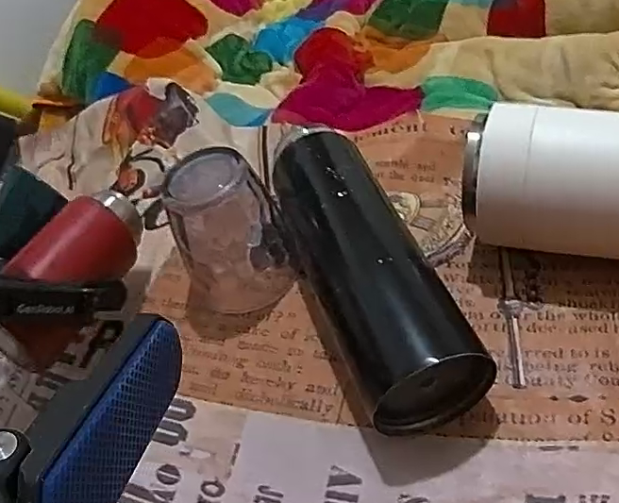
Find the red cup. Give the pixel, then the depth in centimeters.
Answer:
(71,244), 33.8 centimeters

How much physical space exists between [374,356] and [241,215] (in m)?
0.12

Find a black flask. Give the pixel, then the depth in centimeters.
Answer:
(382,282), 27.4 centimeters

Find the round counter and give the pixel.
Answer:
[344,499]

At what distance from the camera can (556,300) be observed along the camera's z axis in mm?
308

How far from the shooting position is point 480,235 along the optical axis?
0.32 meters

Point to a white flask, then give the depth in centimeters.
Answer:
[590,183], 26.9 centimeters

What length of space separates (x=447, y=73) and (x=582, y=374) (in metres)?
0.48

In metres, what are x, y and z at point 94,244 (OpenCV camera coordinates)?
(-0.134, 0.000, 0.347)

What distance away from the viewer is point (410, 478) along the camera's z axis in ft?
0.87

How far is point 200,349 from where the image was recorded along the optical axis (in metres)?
0.35

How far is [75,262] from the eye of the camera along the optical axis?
1.096 feet

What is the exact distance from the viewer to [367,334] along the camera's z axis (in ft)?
0.87

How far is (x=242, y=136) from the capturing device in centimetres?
63.7

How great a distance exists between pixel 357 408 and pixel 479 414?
2.51 inches

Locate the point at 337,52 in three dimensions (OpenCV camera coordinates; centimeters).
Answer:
(3.1, -25.0, 70.8)

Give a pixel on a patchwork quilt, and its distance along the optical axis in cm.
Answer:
(269, 27), 88.0 cm

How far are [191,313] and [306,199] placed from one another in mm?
111

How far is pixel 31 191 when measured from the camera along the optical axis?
0.41 metres

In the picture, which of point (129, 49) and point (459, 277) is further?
point (129, 49)

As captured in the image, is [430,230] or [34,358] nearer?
[34,358]

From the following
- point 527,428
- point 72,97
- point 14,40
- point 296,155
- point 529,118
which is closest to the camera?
point 527,428
